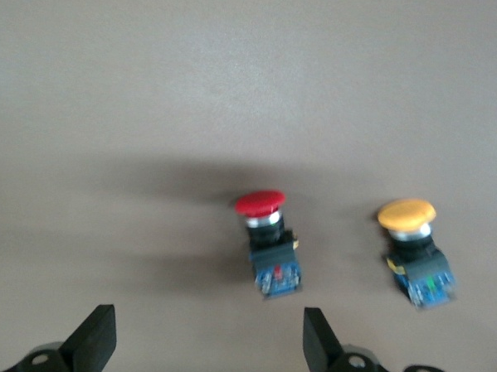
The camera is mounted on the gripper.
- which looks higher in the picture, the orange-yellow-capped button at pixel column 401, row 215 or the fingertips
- the orange-yellow-capped button at pixel column 401, row 215
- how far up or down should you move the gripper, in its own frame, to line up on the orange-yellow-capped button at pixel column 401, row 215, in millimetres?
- 37 millimetres up
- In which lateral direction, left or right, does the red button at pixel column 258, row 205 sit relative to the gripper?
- right
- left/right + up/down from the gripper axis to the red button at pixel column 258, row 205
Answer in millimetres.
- 30 millimetres right, then 46 millimetres up
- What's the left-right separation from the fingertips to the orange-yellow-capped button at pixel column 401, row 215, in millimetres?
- 139 millimetres right
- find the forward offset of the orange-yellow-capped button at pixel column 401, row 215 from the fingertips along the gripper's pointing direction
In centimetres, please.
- 8.2 centimetres
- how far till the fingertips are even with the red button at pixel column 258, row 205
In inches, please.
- 3.1 inches
